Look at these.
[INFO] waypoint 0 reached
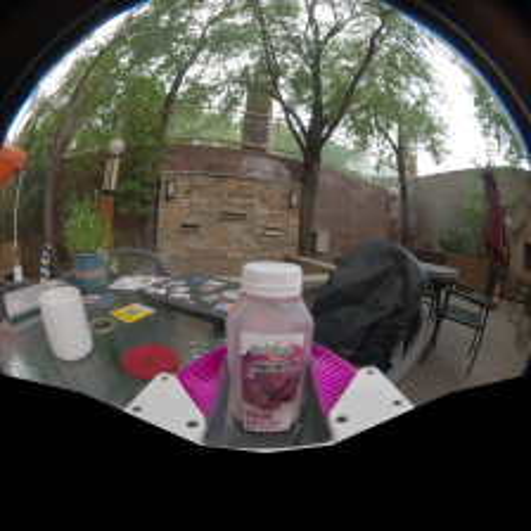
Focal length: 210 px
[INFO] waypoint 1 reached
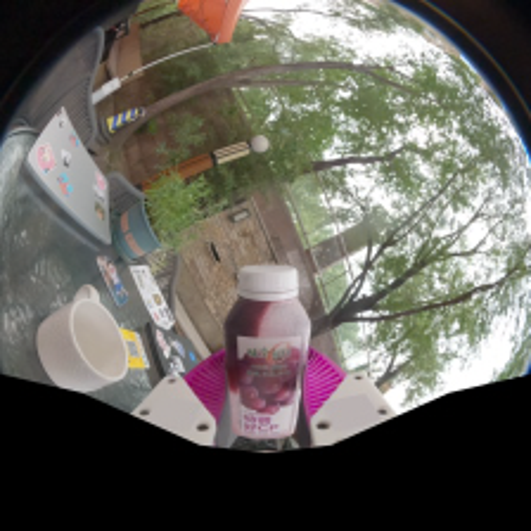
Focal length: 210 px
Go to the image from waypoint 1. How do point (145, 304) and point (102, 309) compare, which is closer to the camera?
Point (102, 309) is nearer.

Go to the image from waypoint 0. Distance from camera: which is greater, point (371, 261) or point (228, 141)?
It would be point (228, 141).

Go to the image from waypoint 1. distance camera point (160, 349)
I'd say 1.3 feet.

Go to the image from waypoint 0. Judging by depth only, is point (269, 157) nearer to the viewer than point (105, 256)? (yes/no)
No

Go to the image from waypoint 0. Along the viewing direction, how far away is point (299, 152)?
It's about 11.7 feet away.

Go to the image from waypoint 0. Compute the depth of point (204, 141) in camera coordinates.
Close to 9.5 feet.

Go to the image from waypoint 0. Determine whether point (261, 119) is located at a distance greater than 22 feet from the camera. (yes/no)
No

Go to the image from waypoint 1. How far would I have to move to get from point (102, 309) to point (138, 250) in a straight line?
Approximately 1.0 feet.

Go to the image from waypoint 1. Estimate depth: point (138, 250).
That's 1.5 feet.

